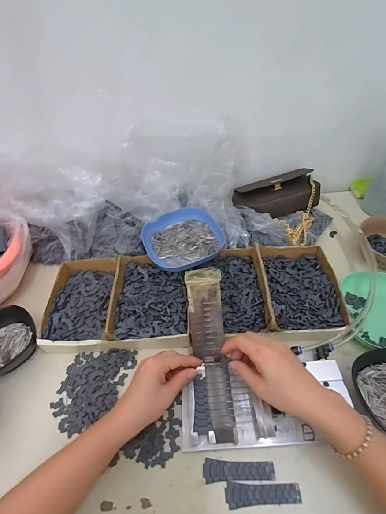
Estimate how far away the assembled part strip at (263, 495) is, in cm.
32.2
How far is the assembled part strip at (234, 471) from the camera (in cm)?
33.8
